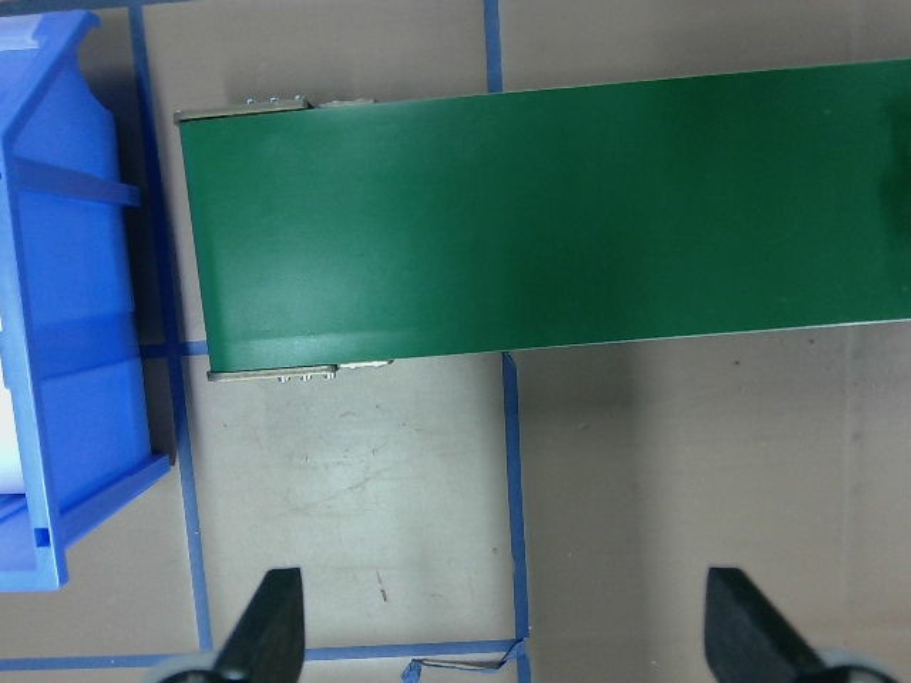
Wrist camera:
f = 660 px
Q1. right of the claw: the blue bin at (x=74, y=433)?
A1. No.

